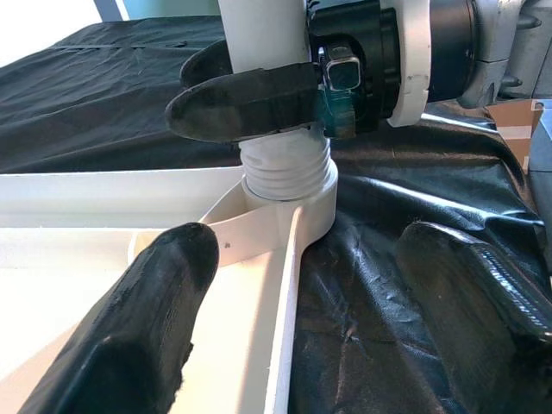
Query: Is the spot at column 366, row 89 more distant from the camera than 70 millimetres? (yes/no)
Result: yes
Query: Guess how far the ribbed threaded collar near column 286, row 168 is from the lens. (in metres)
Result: 0.184 metres, roughly.
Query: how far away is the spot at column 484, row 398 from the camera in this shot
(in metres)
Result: I'd estimate 0.066 metres.
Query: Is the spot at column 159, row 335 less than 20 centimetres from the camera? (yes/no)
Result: yes
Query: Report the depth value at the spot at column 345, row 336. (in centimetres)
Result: Maybe 15.5 centimetres.
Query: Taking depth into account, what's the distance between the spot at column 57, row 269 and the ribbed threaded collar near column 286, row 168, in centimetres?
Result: approx 15.0 centimetres
